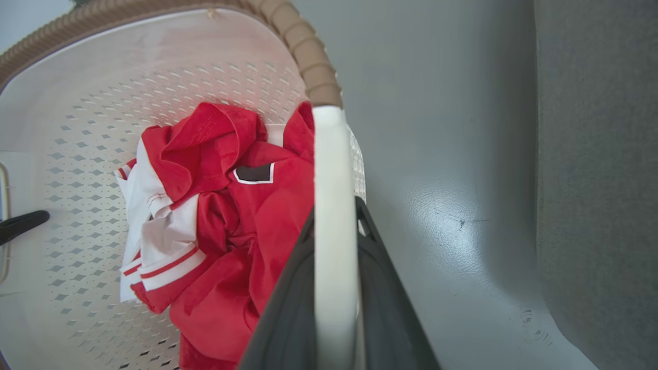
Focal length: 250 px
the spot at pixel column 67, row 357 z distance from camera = 0.18m
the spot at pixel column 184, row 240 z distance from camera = 0.19m
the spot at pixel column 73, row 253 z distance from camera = 0.21m
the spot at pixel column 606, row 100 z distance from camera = 0.16m
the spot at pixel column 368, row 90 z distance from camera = 0.42m
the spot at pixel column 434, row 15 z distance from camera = 0.40m
